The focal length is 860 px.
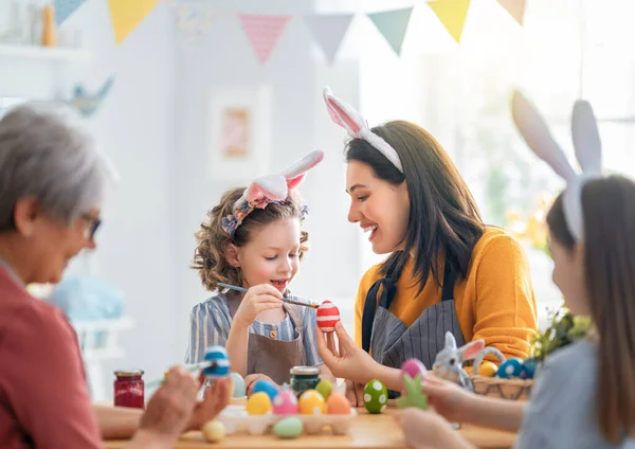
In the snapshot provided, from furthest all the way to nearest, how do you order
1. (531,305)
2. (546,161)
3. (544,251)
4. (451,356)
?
(544,251) → (531,305) → (451,356) → (546,161)

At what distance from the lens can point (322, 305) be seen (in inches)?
80.1

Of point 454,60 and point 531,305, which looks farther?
point 454,60

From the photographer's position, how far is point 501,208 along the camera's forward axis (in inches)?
180

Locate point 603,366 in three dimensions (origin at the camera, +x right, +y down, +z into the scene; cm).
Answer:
(39, 19, 117)

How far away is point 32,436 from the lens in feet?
3.93

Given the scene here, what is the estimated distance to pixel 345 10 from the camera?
14.3 feet

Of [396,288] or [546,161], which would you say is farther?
[396,288]

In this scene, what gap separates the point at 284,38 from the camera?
4402 millimetres

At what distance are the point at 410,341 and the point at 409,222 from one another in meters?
0.32

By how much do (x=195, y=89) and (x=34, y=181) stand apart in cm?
348

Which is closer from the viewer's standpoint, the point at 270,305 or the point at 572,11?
the point at 270,305

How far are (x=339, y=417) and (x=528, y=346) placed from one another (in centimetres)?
63

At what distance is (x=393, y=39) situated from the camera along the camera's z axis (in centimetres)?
316

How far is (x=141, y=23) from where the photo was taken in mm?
4656

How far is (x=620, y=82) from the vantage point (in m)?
4.23

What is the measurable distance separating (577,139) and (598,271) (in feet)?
0.89

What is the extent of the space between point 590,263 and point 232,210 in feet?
4.32

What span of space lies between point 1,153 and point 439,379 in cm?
89

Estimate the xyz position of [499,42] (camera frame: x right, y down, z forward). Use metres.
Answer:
(0.94, -0.94, 4.46)

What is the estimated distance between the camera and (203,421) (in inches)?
61.4

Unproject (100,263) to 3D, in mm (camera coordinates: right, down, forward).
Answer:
(-1141, 203, 4531)

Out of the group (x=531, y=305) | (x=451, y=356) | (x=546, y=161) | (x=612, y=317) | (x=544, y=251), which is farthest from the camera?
(x=544, y=251)
